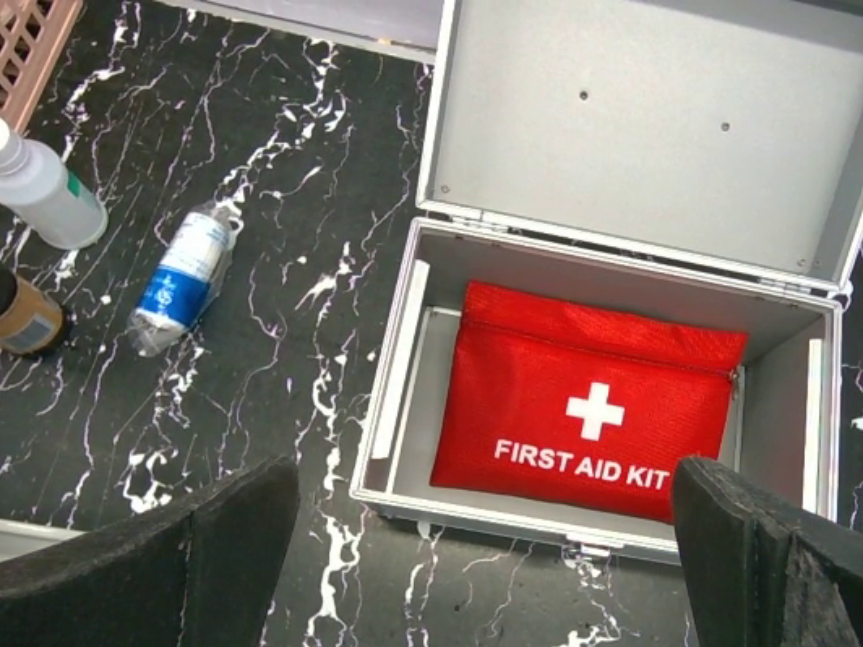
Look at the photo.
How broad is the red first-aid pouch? 12.7 cm
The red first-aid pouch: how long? 18.2 cm
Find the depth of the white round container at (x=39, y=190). 39.0 cm
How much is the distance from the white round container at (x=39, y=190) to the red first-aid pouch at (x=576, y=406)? 35.9 cm
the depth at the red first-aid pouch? 41.1 cm
